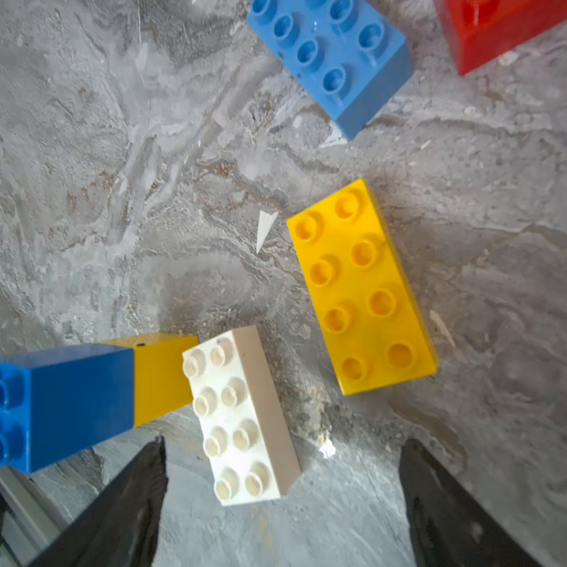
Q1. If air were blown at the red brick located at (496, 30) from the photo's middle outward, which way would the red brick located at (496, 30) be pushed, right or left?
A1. right

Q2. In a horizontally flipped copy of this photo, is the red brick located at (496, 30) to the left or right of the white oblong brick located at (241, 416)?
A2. left

